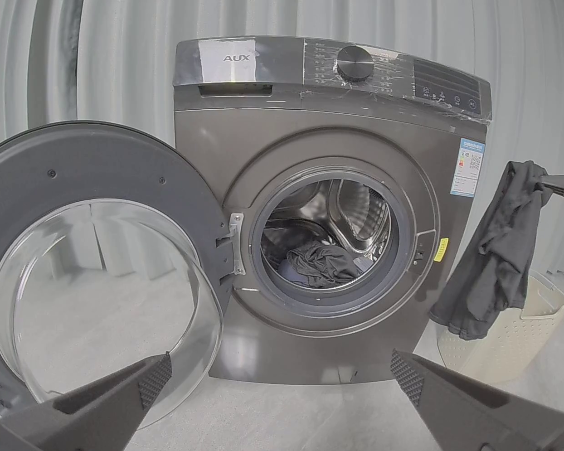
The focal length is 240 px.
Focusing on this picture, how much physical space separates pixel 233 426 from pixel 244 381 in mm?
146

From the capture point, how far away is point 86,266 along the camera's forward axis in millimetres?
1038

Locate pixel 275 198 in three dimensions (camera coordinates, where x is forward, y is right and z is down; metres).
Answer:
(0.423, -0.012, -0.048)

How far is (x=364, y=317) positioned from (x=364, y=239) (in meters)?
0.331

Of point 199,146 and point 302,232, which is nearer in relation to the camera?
point 199,146

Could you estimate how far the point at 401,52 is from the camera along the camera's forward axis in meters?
0.329

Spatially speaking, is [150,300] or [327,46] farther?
[150,300]

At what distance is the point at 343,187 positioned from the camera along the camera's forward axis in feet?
2.329

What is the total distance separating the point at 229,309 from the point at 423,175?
496 millimetres

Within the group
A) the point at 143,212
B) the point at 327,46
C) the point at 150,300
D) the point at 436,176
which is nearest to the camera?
the point at 143,212

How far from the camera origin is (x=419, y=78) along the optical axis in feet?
1.101

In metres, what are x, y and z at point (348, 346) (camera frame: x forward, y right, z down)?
(0.555, 0.176, 0.314)

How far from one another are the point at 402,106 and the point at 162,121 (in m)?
0.885

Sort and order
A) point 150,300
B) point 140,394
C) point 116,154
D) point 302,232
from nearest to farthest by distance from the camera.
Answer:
point 140,394
point 116,154
point 302,232
point 150,300

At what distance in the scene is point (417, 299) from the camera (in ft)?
1.656

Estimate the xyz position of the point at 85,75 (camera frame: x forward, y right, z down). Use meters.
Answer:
(0.715, -0.831, -0.655)

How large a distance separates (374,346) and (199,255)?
1.672 ft

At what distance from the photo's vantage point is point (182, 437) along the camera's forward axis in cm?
44.0

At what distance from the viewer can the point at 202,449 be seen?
16.52 inches

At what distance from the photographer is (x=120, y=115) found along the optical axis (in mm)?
808

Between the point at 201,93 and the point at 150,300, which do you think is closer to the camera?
the point at 201,93

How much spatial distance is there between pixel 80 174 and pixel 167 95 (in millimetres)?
825

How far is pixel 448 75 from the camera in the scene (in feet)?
1.093
